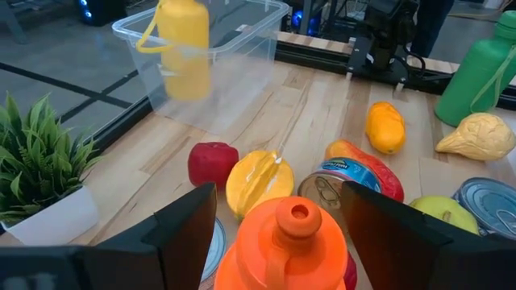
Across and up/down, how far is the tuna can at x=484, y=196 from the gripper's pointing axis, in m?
0.264 metres to the right; 0.108 metres down

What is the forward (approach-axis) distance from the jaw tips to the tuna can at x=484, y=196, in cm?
Roughly 18.1 centimetres

